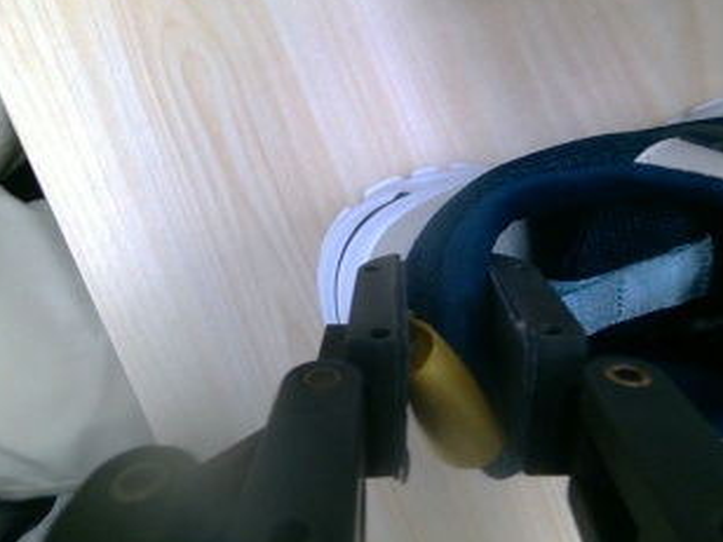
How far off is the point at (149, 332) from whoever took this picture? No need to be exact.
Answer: Depth: 0.21 meters.
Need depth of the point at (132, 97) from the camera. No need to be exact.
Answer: Maybe 0.20 meters.
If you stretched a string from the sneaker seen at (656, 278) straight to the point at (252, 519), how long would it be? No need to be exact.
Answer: Best guess: 0.11 meters.
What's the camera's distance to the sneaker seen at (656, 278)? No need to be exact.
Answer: Approximately 0.12 meters.
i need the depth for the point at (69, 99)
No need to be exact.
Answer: Somewhere near 0.20 meters.
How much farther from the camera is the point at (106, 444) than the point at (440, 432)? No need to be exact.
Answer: Just about 0.19 meters.
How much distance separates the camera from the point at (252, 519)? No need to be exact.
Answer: Depth: 0.05 meters.
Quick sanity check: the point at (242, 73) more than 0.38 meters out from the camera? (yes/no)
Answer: No.
